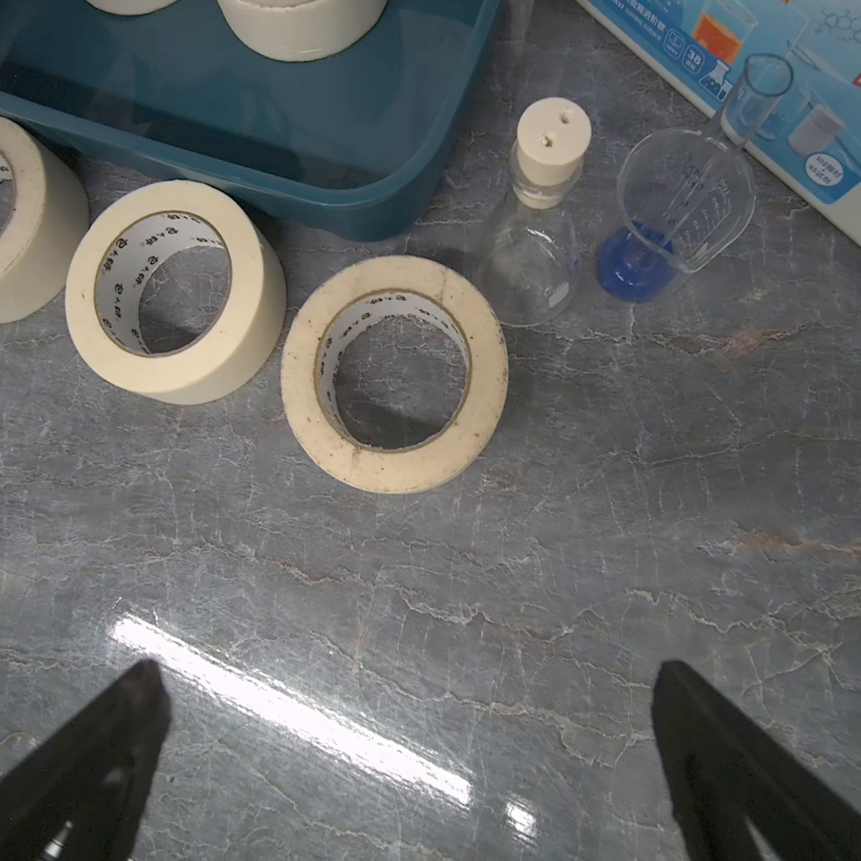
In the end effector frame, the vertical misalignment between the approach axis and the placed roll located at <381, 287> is 0.024 m up.
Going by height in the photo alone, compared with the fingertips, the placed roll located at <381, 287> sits higher.
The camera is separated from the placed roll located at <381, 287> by 0.263 m.
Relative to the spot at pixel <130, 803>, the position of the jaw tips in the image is higher.
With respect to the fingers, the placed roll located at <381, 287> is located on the left.
